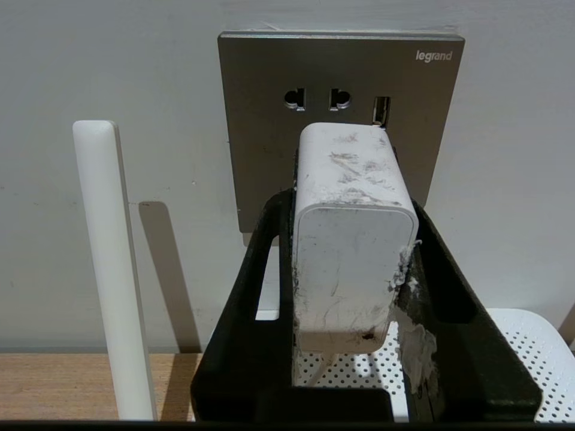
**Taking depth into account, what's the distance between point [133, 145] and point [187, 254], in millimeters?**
About 64 millimeters.

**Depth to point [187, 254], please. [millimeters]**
About 208 millimeters.

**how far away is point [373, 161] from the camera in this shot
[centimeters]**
About 10.1 centimeters.

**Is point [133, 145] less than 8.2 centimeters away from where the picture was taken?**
No.

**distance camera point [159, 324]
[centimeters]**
About 24.3 centimeters.

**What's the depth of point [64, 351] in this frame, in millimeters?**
About 258 millimeters.

